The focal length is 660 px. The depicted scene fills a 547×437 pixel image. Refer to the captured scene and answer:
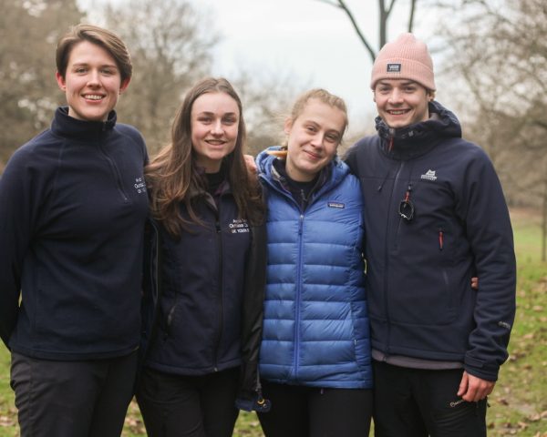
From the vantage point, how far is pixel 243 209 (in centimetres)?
361

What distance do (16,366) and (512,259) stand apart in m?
2.51

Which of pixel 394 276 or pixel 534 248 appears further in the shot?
pixel 534 248

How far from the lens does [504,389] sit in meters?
7.70

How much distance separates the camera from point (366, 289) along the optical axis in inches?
145

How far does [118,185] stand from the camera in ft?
10.7

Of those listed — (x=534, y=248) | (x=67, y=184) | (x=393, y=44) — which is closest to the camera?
(x=67, y=184)

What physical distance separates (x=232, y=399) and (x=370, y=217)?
1.26 m

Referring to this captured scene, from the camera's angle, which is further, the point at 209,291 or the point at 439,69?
the point at 439,69

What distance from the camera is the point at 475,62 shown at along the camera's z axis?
50.4 feet

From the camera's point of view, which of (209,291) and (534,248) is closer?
(209,291)

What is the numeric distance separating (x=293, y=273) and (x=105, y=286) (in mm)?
998

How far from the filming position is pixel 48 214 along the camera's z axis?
3.05m

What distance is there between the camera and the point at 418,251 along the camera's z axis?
135 inches

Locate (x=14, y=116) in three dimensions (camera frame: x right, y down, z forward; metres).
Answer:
(-10.80, -4.23, 27.28)

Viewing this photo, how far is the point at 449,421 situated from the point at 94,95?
2.44 meters

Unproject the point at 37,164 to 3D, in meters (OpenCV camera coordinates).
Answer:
(-1.08, -0.25, 2.99)

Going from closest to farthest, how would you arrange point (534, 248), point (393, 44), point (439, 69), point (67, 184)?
point (67, 184), point (393, 44), point (439, 69), point (534, 248)

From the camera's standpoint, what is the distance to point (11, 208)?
2.96 meters

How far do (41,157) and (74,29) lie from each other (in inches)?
26.9

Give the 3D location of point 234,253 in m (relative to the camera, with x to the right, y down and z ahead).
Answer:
(-0.21, 0.19, 3.50)

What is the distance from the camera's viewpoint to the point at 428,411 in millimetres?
3471

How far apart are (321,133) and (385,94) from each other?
424 millimetres
